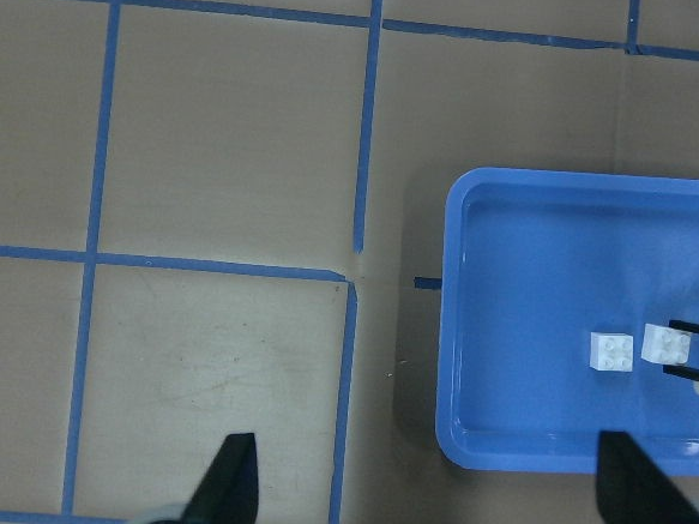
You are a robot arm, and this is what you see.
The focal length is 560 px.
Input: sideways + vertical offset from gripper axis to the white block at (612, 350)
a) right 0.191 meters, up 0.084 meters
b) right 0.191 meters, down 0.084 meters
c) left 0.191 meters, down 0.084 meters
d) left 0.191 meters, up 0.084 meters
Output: b
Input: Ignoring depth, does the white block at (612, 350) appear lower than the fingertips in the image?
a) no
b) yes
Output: a
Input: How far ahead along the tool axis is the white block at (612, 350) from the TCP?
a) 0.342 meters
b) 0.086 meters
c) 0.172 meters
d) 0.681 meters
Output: a
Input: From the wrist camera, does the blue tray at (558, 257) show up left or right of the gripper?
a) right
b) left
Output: a
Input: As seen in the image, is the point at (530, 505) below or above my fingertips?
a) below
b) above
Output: a
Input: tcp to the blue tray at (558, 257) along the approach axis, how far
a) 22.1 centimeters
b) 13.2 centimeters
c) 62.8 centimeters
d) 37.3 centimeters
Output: d
